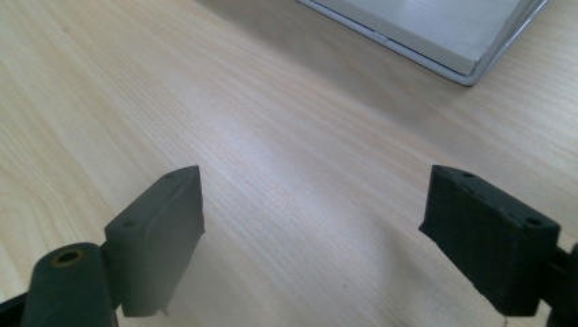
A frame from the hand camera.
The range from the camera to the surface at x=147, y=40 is 194mm.
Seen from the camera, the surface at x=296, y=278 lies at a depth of 115mm.
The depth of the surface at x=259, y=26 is 197mm.
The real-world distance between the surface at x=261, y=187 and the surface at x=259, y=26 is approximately 120mm.
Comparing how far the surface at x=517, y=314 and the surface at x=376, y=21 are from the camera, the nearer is the surface at x=517, y=314.
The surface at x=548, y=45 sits 180mm from the camera.
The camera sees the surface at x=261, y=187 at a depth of 135mm.
